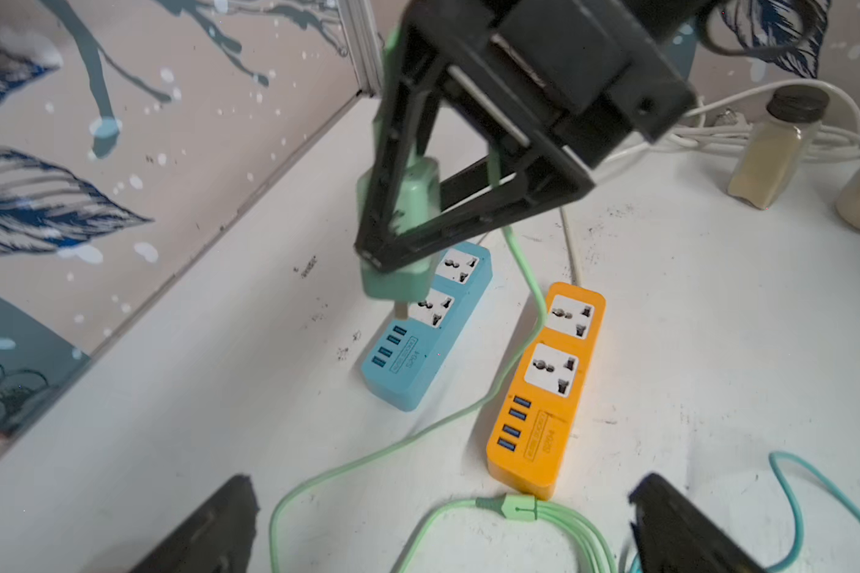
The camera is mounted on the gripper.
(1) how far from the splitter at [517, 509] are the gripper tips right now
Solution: 8.6 inches
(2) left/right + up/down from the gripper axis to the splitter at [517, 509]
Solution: right: 2.0 inches and down: 7.1 inches
